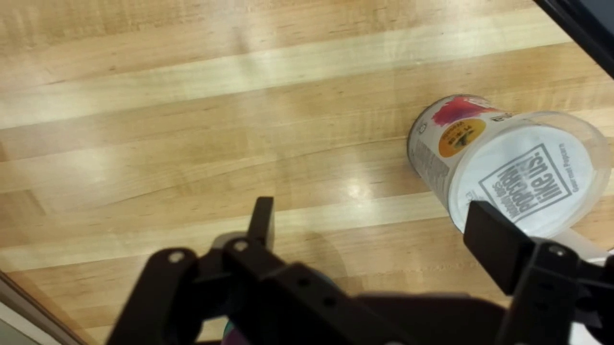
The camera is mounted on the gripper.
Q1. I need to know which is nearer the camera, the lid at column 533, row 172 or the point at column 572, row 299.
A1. point at column 572, row 299

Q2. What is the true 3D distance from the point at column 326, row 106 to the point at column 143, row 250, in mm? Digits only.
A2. 212

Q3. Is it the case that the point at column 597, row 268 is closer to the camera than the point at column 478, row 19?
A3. Yes.

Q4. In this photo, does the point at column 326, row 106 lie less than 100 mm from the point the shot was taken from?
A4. No.

